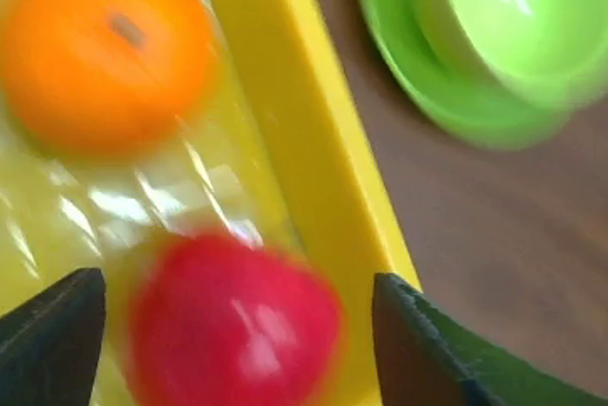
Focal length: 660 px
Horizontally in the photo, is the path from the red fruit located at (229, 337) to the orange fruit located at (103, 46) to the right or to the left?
left
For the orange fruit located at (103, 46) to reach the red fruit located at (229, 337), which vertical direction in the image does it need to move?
down
